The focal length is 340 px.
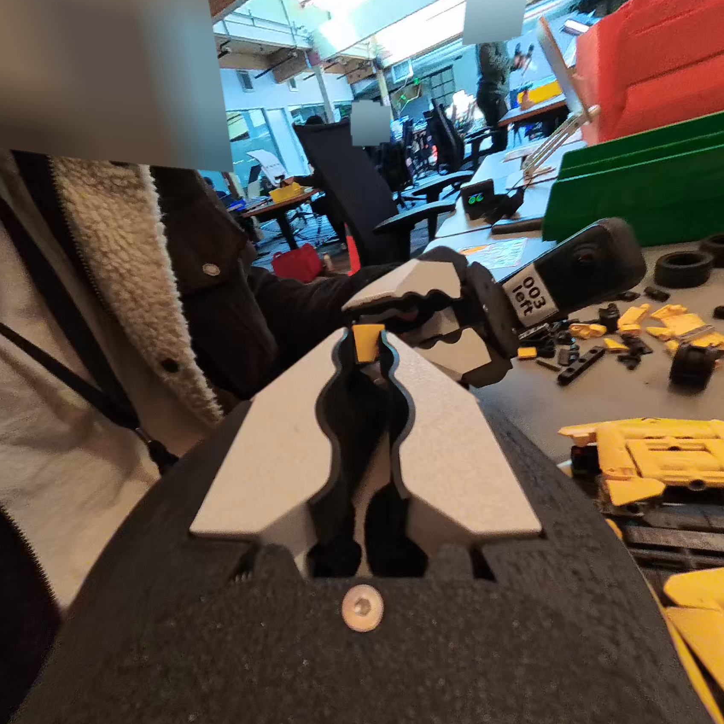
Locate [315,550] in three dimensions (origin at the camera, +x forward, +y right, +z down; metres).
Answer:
(0.219, -0.030, 0.121)

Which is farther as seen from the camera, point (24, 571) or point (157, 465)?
point (157, 465)

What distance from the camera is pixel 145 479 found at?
0.294 meters

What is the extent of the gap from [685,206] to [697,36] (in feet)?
1.972

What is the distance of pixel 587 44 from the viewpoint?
841 millimetres

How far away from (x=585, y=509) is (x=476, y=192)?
0.891 m

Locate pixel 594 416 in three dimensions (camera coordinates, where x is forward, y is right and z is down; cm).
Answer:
(24.7, 17.1, 4.0)

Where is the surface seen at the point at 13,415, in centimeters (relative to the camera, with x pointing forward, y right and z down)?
(23.0, -22.9, 3.5)

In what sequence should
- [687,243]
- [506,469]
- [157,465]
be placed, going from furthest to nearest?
[687,243] → [157,465] → [506,469]

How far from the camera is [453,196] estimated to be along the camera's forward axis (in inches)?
137.56

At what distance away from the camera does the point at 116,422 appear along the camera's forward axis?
0.281 meters

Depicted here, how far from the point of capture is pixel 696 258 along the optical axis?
343 millimetres

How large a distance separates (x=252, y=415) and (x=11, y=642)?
0.723 feet

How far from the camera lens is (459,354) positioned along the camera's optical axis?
0.628 ft

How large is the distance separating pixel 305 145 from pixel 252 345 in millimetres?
923

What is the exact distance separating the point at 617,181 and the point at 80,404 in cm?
58.1

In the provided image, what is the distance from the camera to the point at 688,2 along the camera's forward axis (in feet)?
2.126

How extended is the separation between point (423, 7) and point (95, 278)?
6797 millimetres

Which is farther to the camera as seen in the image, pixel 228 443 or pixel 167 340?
pixel 167 340

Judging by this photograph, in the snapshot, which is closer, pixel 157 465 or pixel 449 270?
pixel 449 270

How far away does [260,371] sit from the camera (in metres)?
0.368

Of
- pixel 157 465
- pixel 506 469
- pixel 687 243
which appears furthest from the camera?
pixel 687 243

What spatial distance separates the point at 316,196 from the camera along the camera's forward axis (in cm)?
381.2
